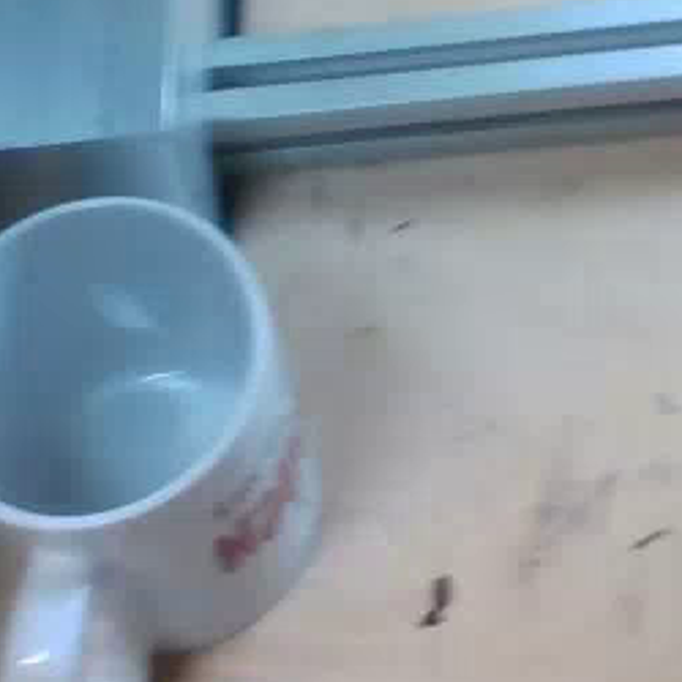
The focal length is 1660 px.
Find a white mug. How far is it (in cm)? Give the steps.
Pixel: (105, 383)
Endpoints: (52, 208), (173, 647)
Apparent span = sqrt((173 - 52)^2 + (647 - 208)^2) = 455 px
Actual span ≈ 11.5 cm
Distance = focal length * actual span / apparent span = 1660 * 11.5 / 455 = 42.0 cm
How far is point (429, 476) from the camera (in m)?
0.435
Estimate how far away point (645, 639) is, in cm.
40.3
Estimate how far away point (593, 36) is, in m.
0.466
